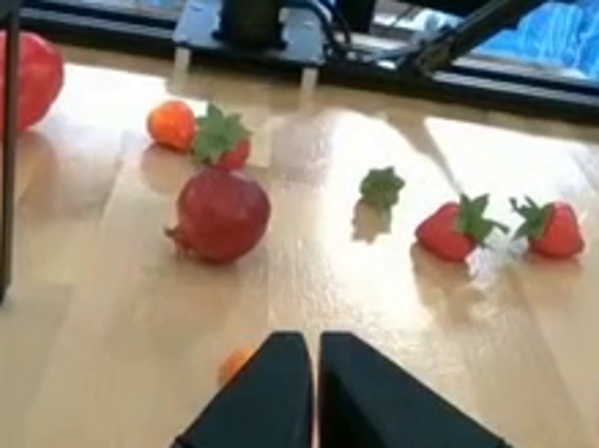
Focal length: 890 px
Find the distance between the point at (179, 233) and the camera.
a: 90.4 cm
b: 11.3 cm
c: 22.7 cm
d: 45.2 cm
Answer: d: 45.2 cm
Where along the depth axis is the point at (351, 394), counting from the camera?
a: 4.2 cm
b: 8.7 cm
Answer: b: 8.7 cm
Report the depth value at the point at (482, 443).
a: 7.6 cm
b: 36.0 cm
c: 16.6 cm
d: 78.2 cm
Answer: a: 7.6 cm
